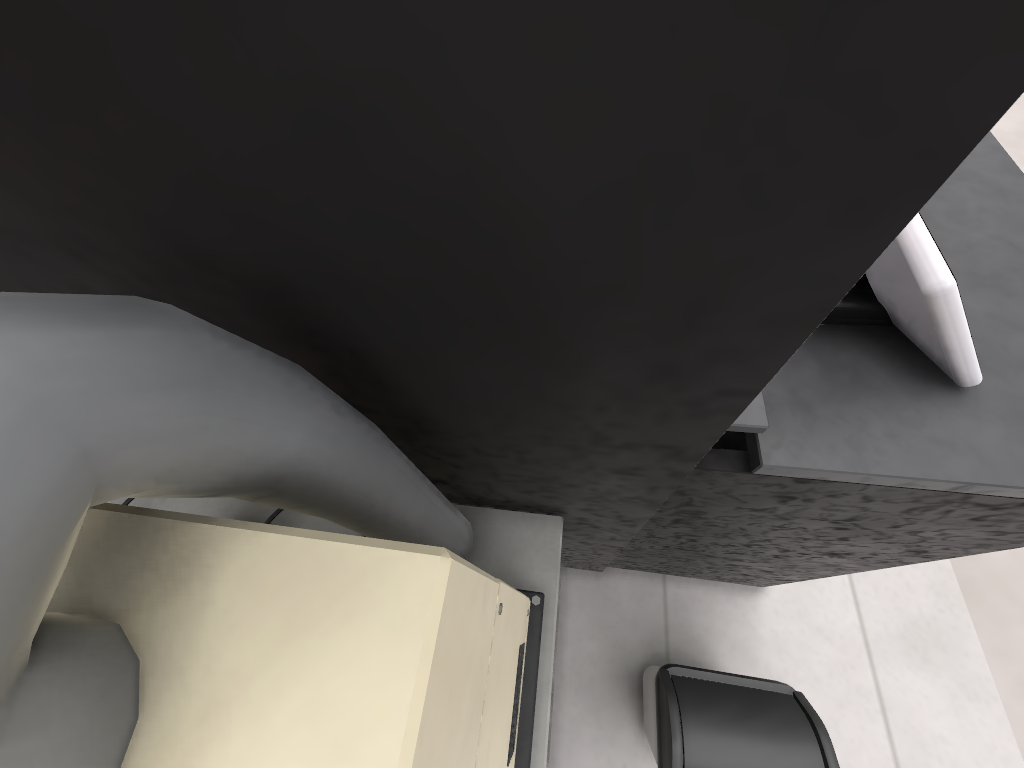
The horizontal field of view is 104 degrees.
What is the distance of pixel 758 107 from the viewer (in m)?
0.138

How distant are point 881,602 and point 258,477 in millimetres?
1838

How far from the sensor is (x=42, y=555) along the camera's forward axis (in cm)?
12.3

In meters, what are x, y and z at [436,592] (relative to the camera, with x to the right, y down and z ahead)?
(-0.031, 0.085, 0.165)

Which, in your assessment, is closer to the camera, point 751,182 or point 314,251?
point 751,182

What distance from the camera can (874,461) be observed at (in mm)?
447

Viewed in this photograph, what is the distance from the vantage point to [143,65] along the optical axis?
15.3 cm

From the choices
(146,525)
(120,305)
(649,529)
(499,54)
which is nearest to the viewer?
(499,54)

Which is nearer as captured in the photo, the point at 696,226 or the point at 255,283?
the point at 696,226

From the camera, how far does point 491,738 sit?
314 mm

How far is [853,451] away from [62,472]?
0.621 meters

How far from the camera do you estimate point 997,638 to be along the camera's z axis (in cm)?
122.6

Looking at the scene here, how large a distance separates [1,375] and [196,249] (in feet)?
0.502

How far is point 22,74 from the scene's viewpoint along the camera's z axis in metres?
0.162

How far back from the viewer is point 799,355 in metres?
0.522

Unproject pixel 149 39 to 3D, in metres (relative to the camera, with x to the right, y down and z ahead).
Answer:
(-0.130, -0.124, 0.145)

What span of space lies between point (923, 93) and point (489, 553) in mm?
667

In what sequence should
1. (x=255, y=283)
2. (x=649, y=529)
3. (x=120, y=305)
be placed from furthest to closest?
1. (x=649, y=529)
2. (x=255, y=283)
3. (x=120, y=305)

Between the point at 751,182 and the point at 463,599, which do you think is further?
the point at 463,599

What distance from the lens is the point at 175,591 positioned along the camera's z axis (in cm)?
17.5

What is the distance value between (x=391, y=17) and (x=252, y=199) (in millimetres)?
118

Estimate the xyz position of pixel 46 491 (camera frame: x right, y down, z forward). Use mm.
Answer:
(-139, 32, 120)

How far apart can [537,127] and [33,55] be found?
0.196 meters
